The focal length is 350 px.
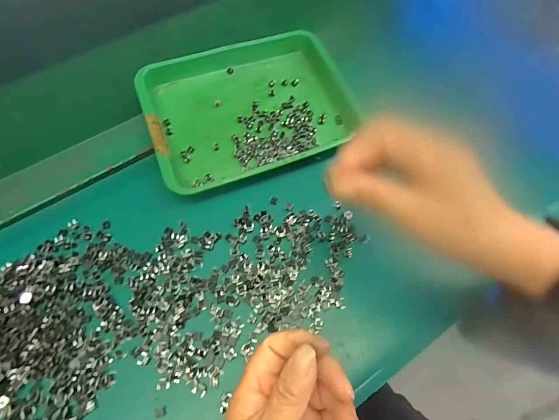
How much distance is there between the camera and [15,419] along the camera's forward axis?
0.247 metres

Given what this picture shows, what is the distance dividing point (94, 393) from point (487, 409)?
1.923ft

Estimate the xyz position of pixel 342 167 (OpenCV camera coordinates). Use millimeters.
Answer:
(39, -26, 212)

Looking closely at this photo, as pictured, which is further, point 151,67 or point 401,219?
point 151,67

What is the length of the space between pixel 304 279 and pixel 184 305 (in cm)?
10.3

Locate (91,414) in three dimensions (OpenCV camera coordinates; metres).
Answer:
(-0.137, 0.149, 0.253)

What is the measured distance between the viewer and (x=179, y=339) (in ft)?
0.907

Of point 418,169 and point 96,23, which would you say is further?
point 96,23

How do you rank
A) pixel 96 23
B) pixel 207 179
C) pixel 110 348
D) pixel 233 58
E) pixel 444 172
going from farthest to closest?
pixel 96 23
pixel 233 58
pixel 207 179
pixel 110 348
pixel 444 172

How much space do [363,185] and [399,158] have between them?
0.088 ft

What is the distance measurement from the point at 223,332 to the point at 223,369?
27 mm

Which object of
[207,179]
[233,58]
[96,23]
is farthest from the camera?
[96,23]

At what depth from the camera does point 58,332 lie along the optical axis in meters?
0.274

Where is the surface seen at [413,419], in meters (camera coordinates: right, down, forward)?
(0.182, 0.283, 0.466)

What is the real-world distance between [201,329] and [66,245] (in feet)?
0.494

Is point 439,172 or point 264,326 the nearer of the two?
point 439,172

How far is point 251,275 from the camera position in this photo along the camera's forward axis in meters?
0.300

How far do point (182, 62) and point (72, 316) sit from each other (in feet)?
0.931

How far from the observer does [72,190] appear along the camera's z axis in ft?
1.119

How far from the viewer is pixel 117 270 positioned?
0.995ft

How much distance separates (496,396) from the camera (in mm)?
550

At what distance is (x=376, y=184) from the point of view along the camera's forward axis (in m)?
0.208

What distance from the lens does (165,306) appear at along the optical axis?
0.287 metres
